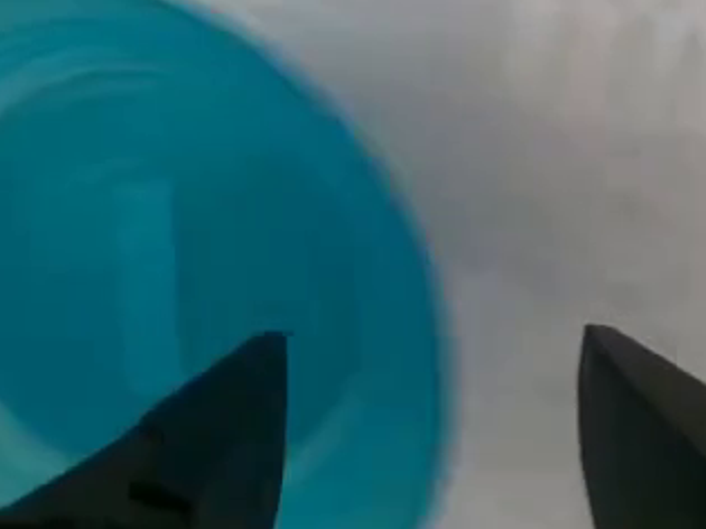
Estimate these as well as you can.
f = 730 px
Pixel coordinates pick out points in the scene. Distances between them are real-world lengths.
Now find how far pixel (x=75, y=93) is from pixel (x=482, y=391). ~96 mm
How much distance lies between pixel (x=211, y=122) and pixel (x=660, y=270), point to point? Close to 87 mm.
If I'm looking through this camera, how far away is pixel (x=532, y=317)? The depth is 137 mm.
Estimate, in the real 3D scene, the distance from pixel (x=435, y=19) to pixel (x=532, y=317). Estimated: 57 mm.
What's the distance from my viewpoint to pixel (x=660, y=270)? Roughly 133 mm.
